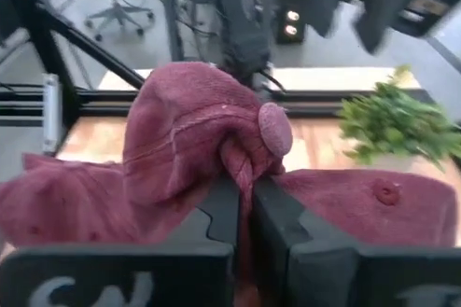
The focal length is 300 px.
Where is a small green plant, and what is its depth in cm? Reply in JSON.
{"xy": [397, 124], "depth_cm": 40.2}
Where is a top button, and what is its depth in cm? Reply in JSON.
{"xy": [273, 131], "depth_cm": 9.2}
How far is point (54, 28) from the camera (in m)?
0.53
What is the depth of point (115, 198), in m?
0.29
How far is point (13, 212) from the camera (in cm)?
28.8
